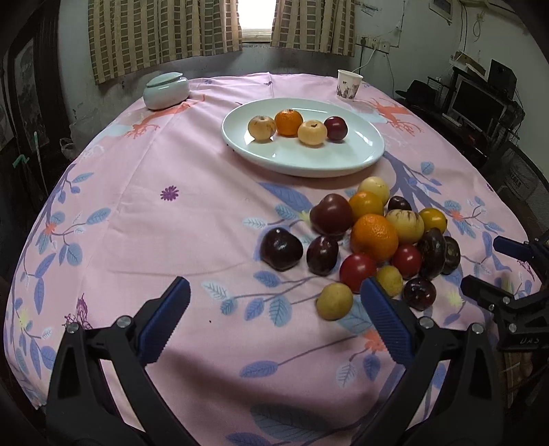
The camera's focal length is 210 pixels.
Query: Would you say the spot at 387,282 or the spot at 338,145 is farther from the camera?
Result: the spot at 338,145
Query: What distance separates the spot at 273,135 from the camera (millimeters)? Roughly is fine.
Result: 299 millimeters
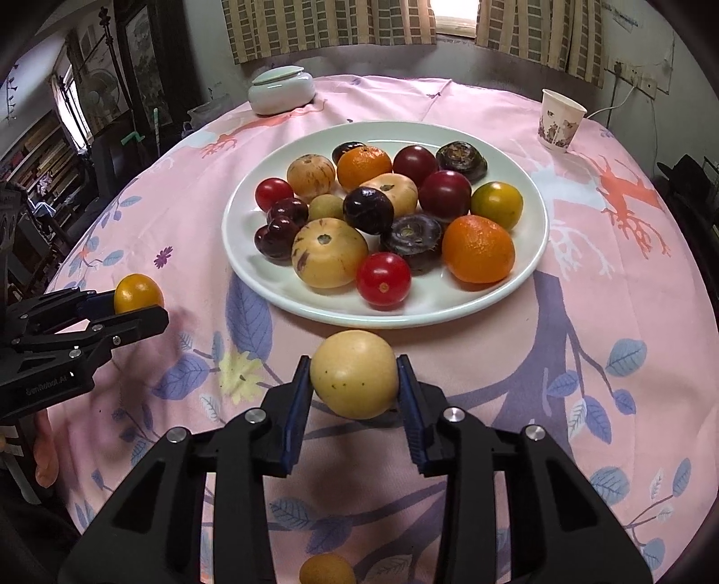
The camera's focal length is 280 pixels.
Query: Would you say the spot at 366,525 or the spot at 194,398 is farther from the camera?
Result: the spot at 194,398
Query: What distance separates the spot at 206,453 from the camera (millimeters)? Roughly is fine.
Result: 60 millimeters
